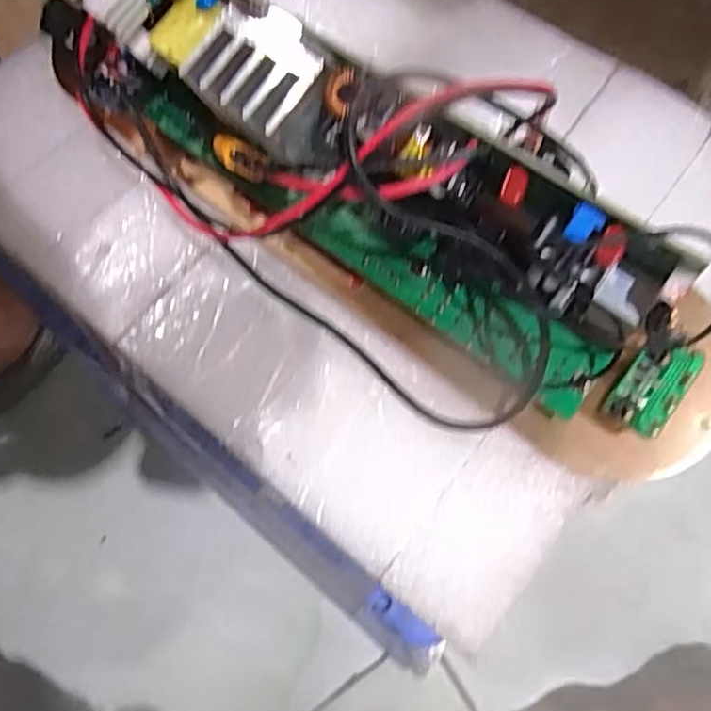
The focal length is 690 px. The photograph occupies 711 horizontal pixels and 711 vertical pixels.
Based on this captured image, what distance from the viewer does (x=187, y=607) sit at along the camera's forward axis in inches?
21.25

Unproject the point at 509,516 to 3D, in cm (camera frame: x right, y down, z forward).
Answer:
(4.8, 4.8, 22.2)

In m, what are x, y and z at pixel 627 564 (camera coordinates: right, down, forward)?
(0.197, 0.145, 0.518)

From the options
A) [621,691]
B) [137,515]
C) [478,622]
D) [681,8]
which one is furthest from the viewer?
[137,515]

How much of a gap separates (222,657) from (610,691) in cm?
26.7

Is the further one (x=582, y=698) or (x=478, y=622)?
(x=582, y=698)

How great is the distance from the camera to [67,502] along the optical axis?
1.826ft

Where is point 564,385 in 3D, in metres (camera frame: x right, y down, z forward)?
(0.063, 0.007, 0.207)

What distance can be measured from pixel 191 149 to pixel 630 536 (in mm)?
429

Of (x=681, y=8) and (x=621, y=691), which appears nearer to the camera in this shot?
(x=681, y=8)

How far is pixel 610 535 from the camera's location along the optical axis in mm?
522

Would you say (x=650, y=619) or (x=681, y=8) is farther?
(x=650, y=619)

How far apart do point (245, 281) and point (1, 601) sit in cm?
41.3

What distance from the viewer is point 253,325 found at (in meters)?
0.248

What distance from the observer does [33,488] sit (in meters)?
0.560

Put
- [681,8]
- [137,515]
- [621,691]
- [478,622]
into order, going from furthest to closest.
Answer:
[137,515] → [621,691] → [681,8] → [478,622]

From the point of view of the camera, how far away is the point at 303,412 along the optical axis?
23.9 centimetres

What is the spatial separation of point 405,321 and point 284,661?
365 mm

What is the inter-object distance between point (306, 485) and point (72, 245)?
0.127 metres

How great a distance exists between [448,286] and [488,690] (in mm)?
383

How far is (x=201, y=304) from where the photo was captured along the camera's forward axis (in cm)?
25.2

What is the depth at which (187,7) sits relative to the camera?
205mm

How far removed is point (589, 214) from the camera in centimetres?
16.3
